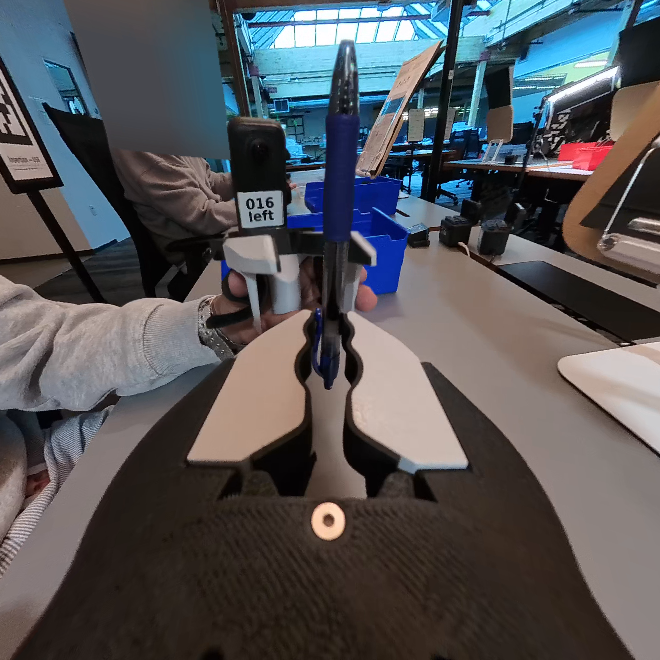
is the grey table near column 475, row 339 closer than 0.8 meters to the camera
yes

is the grey sweatshirt sleeve near column 82, row 342 closer than 0.62 meters to the camera
yes

is the point at column 235, row 282 closer than 0.15 meters to the camera
no

is the point at column 241, row 336 closer than 0.5 meters to the camera
yes

is the point at column 77, row 285 closer than 5.8 meters to the camera
yes

